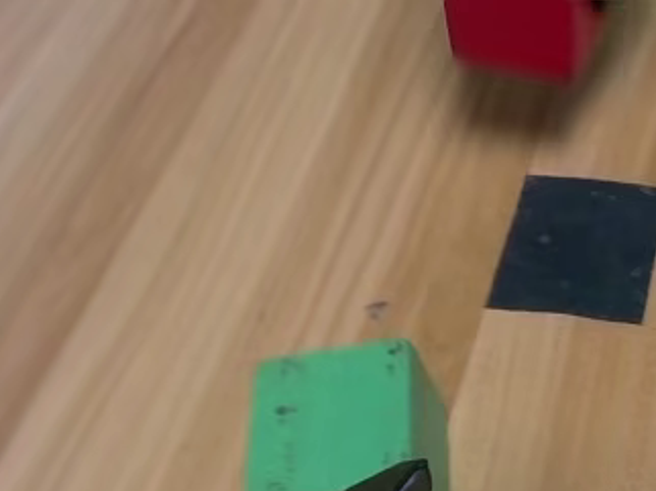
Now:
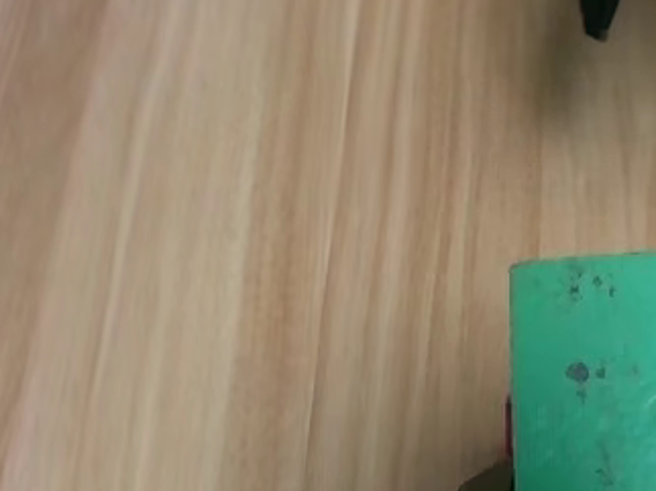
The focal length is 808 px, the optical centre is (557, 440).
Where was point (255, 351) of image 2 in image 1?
[334, 127]
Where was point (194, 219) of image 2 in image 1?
[314, 46]
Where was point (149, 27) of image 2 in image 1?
out of view
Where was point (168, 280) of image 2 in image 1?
[285, 79]
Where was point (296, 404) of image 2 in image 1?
[353, 160]
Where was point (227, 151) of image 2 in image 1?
[347, 8]
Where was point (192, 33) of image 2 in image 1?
out of view
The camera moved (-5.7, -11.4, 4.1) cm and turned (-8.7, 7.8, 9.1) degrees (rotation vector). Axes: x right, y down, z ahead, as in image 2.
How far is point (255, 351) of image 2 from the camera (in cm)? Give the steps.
Match in image 1: (334, 127)
Lens distortion: small
With the camera's turn undone = (334, 127) rotated by (8.7, -7.8, -9.1) degrees = (124, 9)
Shift in y = 9 - 351 = -342 px
Pixels from centre = 9 - 440 = -431 px
Depth = (focal length × move down - pixels from centre × move ahead) / shift = (808 × (-11.4) - (-431) × 4.1) / (-342) = (-9211.2 - (-1767.1)) / (-342) = -7444.1 / (-342) = 21.8 cm
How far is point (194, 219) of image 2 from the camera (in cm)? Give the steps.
Match in image 1: (314, 46)
Lens distortion: small
With the camera's turn undone = (314, 46) rotated by (8.7, -7.8, -9.1) degrees = (78, -88)
Shift in y = -88 - 219 = -307 px
Pixels from centre = -88 - 440 = -528 px
Depth = (focal length × move down - pixels from centre × move ahead) / shift = (808 × (-11.4) - (-528) × 4.1) / (-307) = (-9211.2 - (-2164.8)) / (-307) = -7046.4 / (-307) = 23.0 cm
